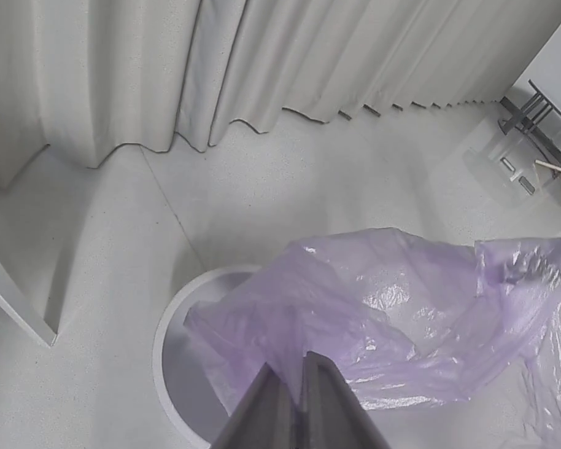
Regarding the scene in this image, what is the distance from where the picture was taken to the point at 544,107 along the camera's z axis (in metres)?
2.133

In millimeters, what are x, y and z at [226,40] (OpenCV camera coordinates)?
(-109, -358, 558)

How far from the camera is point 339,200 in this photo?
912mm

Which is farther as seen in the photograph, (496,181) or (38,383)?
(496,181)

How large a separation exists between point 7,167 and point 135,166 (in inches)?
11.39

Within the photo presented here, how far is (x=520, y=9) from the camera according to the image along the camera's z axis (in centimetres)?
124.2

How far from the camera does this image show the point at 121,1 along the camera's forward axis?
43.8 cm

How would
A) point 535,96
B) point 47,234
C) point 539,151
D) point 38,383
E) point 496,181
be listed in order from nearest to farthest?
point 38,383
point 47,234
point 496,181
point 535,96
point 539,151

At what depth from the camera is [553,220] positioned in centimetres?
153.8

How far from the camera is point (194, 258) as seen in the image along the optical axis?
650 mm

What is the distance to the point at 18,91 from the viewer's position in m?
0.469

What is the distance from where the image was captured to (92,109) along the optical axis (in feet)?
1.752

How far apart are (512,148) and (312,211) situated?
1.999m

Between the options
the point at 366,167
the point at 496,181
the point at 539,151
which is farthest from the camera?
the point at 539,151

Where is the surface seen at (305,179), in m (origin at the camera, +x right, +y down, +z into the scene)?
(0.071, -0.130, 0.909)

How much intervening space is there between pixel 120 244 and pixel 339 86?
2.601 ft

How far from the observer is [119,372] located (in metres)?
0.479

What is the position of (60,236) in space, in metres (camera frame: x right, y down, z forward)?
(-0.436, 0.030, 0.561)

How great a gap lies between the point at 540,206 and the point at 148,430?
2120mm

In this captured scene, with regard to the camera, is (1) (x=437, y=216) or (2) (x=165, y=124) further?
(1) (x=437, y=216)

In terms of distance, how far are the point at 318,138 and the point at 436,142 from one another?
0.739 meters

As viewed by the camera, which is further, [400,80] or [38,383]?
[400,80]

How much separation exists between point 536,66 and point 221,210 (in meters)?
3.097
